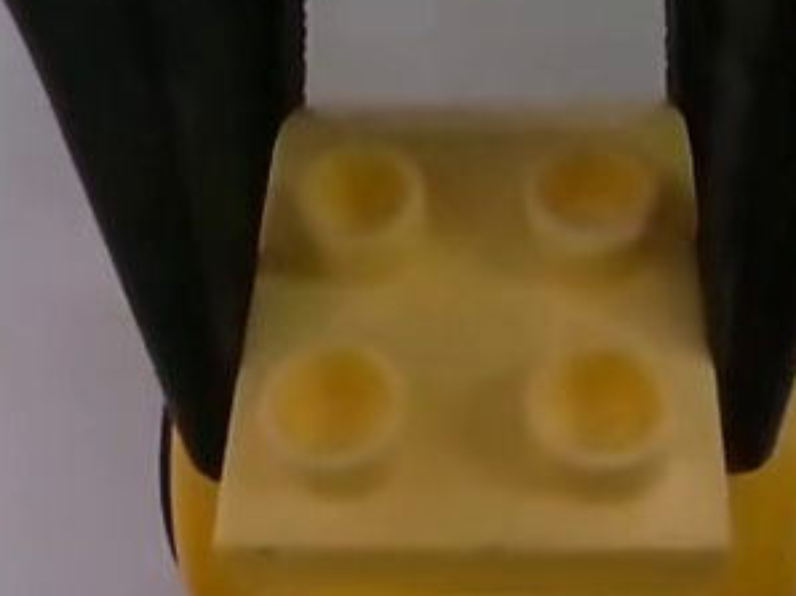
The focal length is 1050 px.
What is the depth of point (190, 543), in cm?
8.4
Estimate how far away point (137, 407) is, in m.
0.126
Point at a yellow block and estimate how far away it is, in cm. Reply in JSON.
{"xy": [476, 410], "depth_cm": 7.0}
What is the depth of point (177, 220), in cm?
6.9
